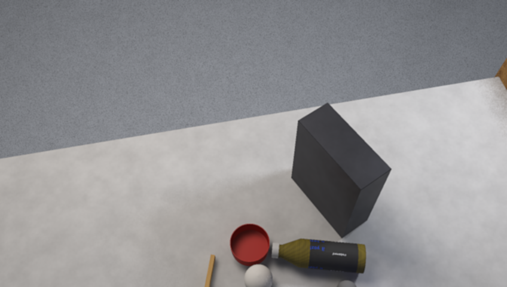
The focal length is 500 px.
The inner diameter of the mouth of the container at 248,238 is 7.9 cm.
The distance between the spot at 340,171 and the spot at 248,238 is 27.9 cm.
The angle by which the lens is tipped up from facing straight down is 31 degrees.
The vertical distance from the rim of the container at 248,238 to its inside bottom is 3.0 cm.
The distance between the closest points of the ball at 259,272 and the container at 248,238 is 0.7 cm.
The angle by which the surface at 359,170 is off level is 0 degrees.
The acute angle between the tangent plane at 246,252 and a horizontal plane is 0 degrees.
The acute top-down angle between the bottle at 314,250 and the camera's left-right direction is 6 degrees.
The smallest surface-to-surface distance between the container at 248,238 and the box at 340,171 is 12.9 cm.
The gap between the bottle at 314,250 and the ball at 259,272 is 2.3 cm.
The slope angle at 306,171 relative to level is 90 degrees.
